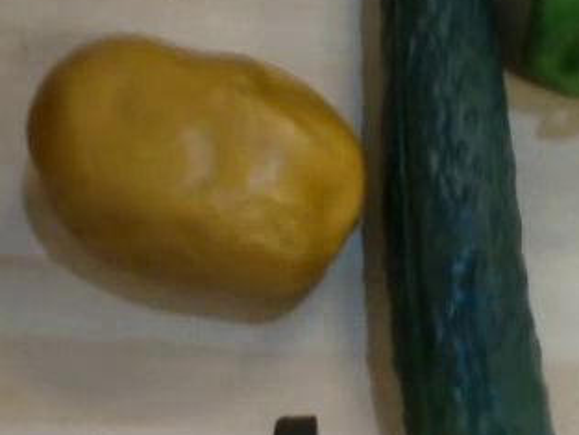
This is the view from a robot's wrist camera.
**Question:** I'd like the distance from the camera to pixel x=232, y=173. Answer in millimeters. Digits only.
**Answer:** 279

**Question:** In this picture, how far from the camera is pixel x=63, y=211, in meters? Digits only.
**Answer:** 0.294

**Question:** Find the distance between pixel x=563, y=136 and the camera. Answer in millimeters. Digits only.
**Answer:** 342

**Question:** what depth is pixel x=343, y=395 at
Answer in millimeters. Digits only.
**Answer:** 312

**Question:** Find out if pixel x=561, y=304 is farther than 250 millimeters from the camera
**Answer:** yes

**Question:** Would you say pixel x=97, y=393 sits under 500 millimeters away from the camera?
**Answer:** yes

